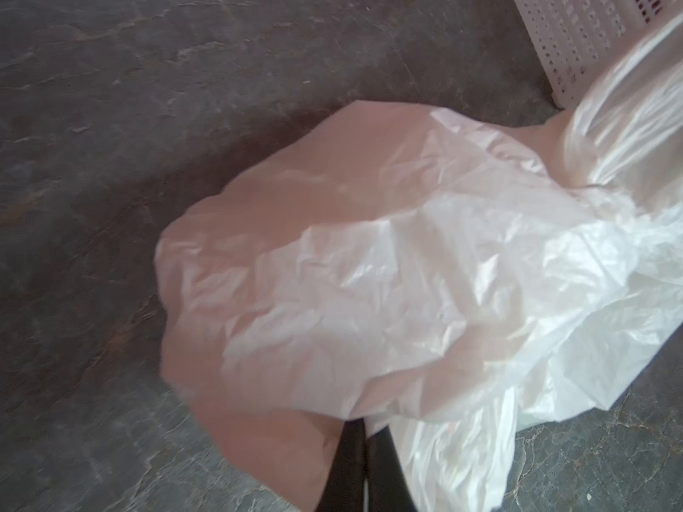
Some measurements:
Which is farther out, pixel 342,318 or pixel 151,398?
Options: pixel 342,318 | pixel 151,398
pixel 151,398
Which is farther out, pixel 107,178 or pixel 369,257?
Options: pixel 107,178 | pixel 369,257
pixel 107,178
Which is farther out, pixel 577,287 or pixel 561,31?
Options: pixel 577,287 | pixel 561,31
pixel 561,31
